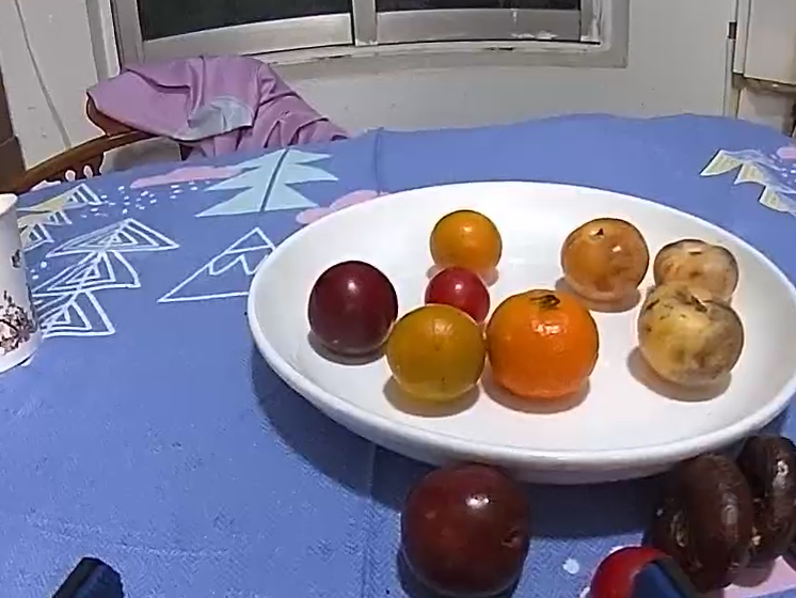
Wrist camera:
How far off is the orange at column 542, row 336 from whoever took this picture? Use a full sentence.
In this image, the depth of the orange at column 542, row 336 is roughly 23.7 cm.
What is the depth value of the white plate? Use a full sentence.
Measured from the camera, the white plate is 23.9 cm away.
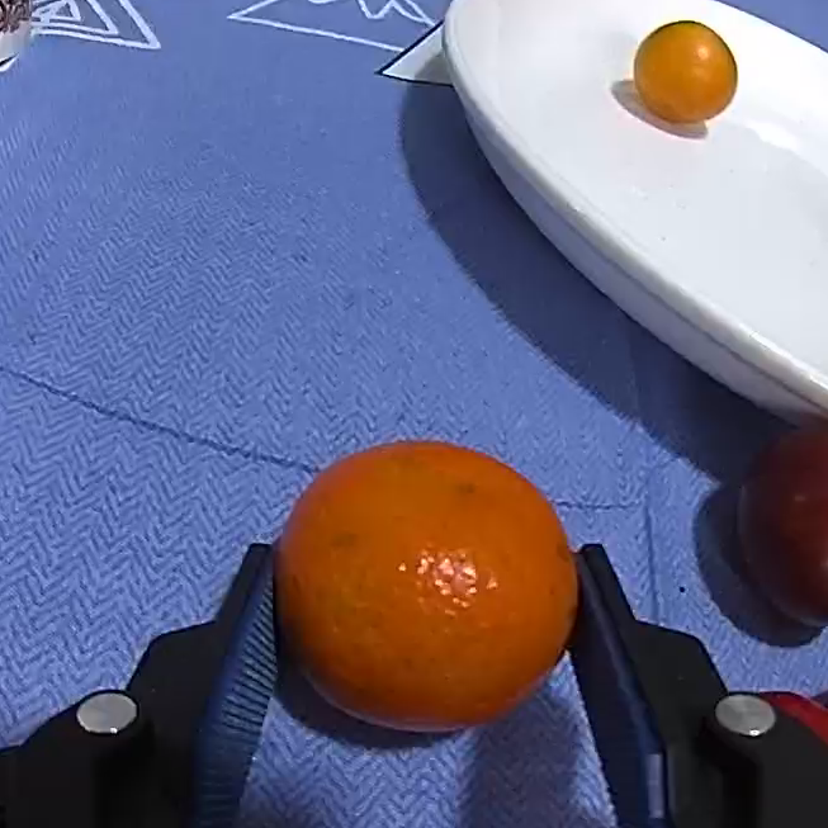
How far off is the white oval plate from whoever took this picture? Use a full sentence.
In this image, the depth of the white oval plate is roughly 23.0 cm.
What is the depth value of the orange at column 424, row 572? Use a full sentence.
Measured from the camera, the orange at column 424, row 572 is 9.6 cm away.
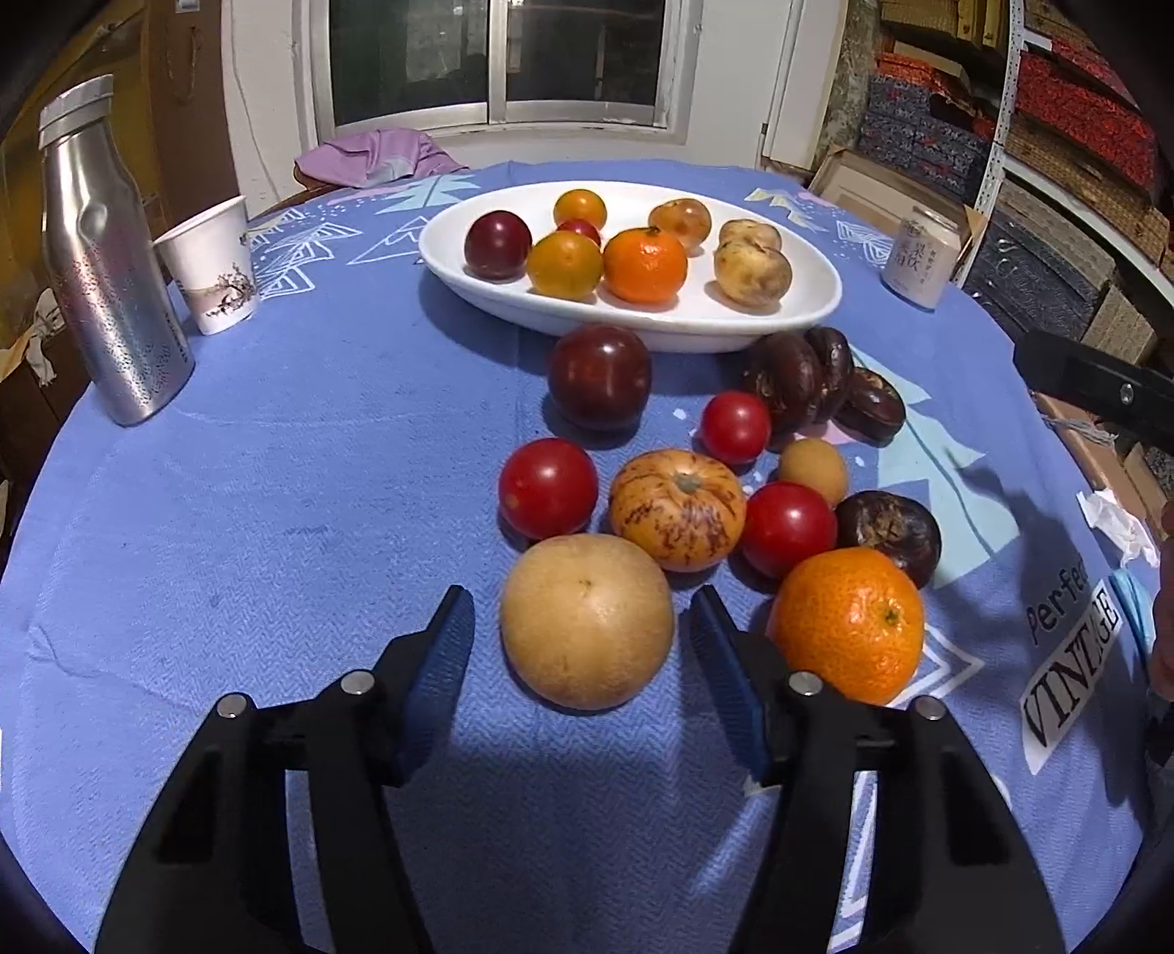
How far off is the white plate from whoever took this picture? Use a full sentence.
In this image, the depth of the white plate is roughly 16.0 cm.
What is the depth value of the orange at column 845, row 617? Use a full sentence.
Measured from the camera, the orange at column 845, row 617 is 8.9 cm away.
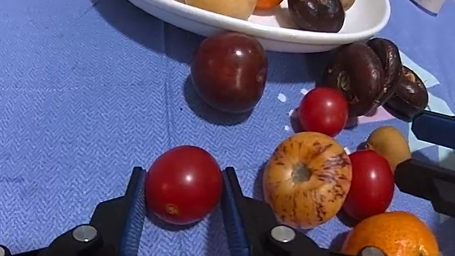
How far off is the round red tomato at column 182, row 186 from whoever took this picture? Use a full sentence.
In this image, the depth of the round red tomato at column 182, row 186 is roughly 10.3 cm.
